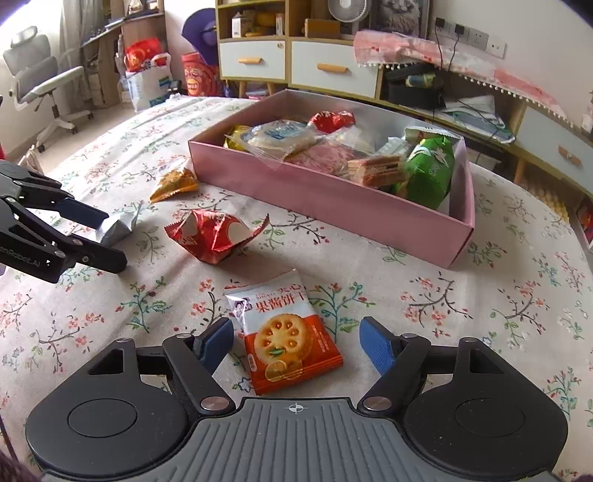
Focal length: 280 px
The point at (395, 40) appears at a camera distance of 72.3 centimetres.
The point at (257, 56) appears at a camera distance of 97.0 centimetres.
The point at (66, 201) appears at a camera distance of 17.5 centimetres.
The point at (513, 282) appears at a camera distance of 18.6 centimetres.
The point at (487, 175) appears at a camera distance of 30.4 centimetres.
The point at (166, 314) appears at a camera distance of 16.3 centimetres.
